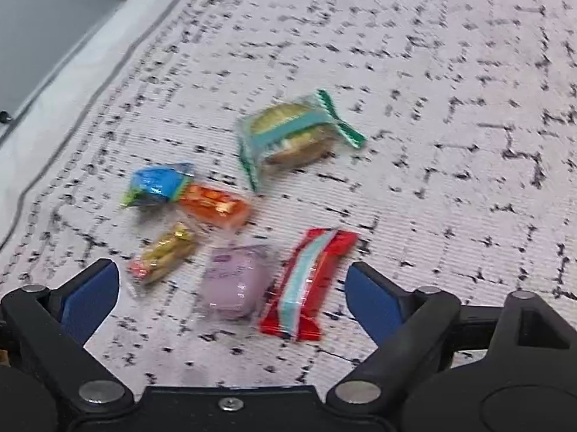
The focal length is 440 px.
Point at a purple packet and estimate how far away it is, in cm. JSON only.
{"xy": [236, 282], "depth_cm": 22.5}
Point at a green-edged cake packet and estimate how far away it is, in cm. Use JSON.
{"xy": [289, 132], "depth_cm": 26.9}
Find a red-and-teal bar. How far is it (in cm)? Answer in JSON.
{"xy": [306, 282], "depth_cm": 20.6}
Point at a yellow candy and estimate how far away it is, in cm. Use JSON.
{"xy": [163, 258], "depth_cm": 26.4}
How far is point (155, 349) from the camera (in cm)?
23.9
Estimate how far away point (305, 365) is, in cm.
19.5
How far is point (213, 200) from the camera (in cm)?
26.9
